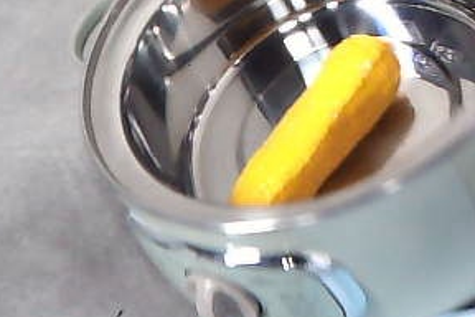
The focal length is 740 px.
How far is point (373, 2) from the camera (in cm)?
44.7
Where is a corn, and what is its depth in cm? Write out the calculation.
Position in the image: (317, 118)
Edges: (290, 106), (352, 153)
Apparent span = sqrt((352 - 290)^2 + (153 - 106)^2) = 78 px
Actual span: about 4.2 cm
Distance from the camera = focal length * actual span / apparent span = 740 * 4.2 / 78 = 39.8 cm
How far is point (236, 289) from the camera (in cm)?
33.7
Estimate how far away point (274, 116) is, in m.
0.467
